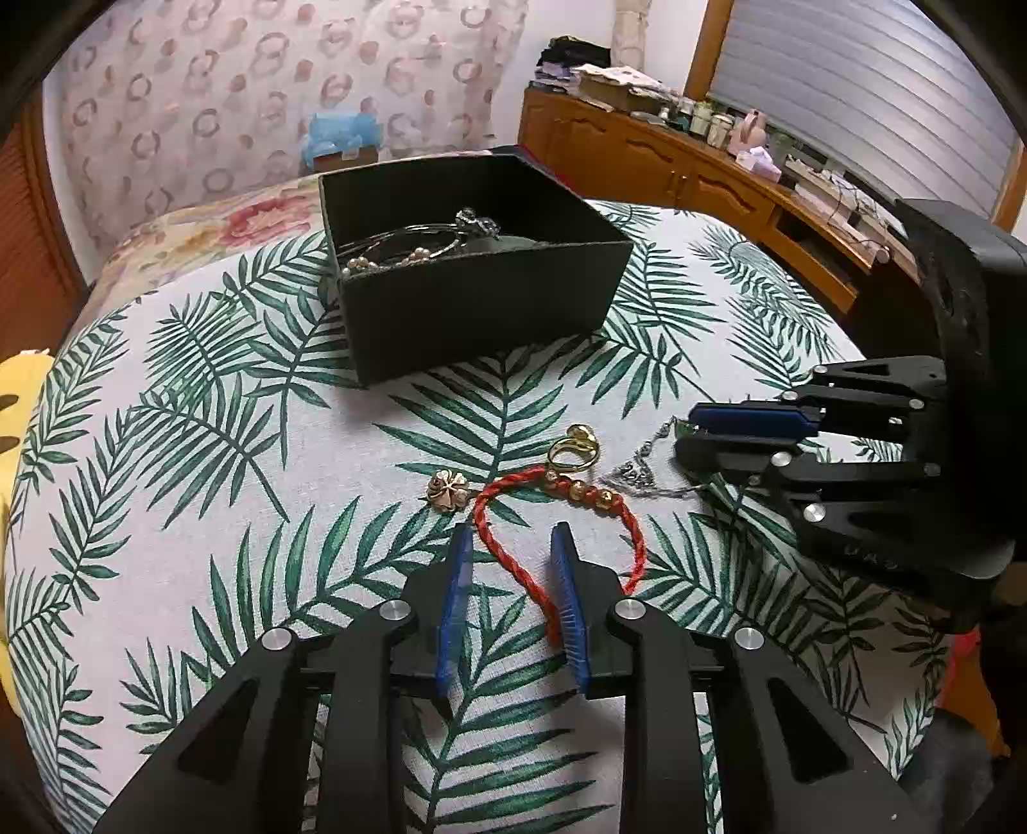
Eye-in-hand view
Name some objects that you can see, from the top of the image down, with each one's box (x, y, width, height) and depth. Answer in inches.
wooden cabinet: [519, 90, 170, 117], 54.2 in
blue tissue pack: [302, 113, 80, 56], 49.9 in
glass jar: [707, 115, 27, 34], 42.0 in
black box: [320, 155, 312, 230], 5.5 in
wooden cabinet: [679, 161, 96, 77], 40.8 in
gold ring: [547, 424, 53, 50], 6.3 in
gold flower charm: [425, 470, 47, 43], 5.4 in

